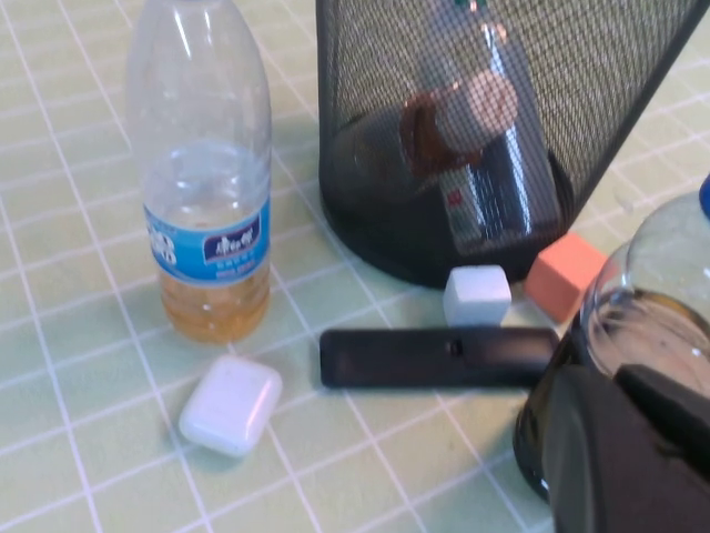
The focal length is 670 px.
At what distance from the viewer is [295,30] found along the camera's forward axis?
0.62 metres

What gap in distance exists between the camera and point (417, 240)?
0.43 meters

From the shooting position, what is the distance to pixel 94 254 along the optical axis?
0.44 meters

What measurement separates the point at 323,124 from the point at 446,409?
198 mm

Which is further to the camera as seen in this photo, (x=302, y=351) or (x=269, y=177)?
(x=302, y=351)

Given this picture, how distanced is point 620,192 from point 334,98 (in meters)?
0.24

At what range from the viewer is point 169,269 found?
34.9cm

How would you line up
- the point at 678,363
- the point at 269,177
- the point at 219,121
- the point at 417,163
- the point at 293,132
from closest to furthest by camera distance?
1. the point at 678,363
2. the point at 219,121
3. the point at 269,177
4. the point at 417,163
5. the point at 293,132

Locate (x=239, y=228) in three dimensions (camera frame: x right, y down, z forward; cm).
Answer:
(-5.4, -2.3, 32.6)

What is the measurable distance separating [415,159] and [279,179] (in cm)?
13.9

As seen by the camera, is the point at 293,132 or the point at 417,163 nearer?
the point at 417,163

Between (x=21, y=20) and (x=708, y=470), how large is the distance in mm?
653

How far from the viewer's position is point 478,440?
0.38m

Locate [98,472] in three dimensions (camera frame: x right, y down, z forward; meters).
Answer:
(-0.131, 0.102, 0.350)

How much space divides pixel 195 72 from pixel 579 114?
0.679 ft

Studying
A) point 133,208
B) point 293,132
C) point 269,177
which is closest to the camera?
point 269,177

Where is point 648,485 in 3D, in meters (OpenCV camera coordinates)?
(0.032, 0.023, 0.073)

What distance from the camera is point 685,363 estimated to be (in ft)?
0.75

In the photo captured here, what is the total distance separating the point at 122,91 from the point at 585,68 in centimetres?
36.3

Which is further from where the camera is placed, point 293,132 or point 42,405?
point 293,132

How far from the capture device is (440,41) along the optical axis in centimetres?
35.0

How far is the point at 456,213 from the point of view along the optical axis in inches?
15.90

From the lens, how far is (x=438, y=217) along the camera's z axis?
41.2 centimetres
